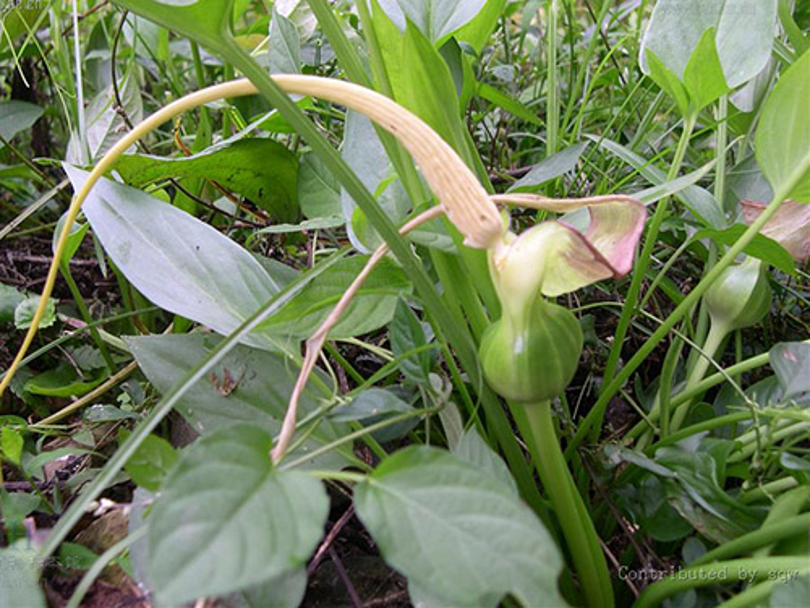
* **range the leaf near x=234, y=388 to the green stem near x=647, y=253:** 9 cm
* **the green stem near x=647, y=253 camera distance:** 24 cm
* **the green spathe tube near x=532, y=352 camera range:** 18 cm
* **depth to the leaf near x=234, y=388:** 22 cm
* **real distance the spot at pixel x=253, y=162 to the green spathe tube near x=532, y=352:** 12 cm
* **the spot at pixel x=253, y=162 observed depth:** 28 cm
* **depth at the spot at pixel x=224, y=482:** 17 cm
